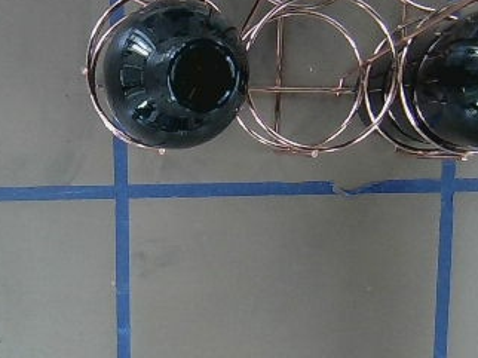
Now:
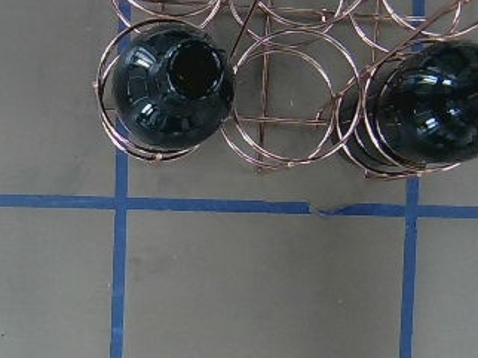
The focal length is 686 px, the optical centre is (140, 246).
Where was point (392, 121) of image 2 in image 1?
[435, 98]
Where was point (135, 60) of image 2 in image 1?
[131, 44]
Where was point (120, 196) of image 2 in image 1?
[121, 184]
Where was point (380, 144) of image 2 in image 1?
[417, 122]
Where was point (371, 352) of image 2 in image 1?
[404, 343]
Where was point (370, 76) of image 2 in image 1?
[407, 44]
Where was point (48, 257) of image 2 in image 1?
[43, 255]
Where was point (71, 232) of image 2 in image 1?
[68, 226]
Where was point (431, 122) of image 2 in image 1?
out of view
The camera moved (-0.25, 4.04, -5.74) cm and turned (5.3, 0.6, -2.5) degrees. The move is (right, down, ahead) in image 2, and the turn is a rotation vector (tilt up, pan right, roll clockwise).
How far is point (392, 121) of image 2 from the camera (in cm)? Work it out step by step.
Match in image 1: (435, 98)
Lens distortion: small
Without the rotation = (435, 98) rotated by (-5.3, -0.6, 2.5) degrees = (427, 176)
Parallax in y = 176 - 121 = 55 px
Pixels from centre = 176 - 246 = -70 px
Depth = (focal length · move down - pixels from centre · move ahead) / parallax = (686 · 4.04 - (-70) · (-5.74)) / 55 = (2771.44 - 401.8) / 55 = 2369.64 / 55 = 43.1 cm
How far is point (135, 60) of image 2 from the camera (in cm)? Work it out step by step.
Match in image 1: (131, 44)
Lens distortion: small
Without the rotation = (131, 44) rotated by (-5.3, -0.6, 2.5) degrees = (131, 111)
Parallax in y = 111 - 60 = 51 px
Pixels from centre = 111 - 246 = -135 px
Depth = (focal length · move down - pixels from centre · move ahead) / parallax = (686 · 4.04 - (-135) · (-5.74)) / 51 = (2771.44 - 774.9) / 51 = 1996.54 / 51 = 39.1 cm
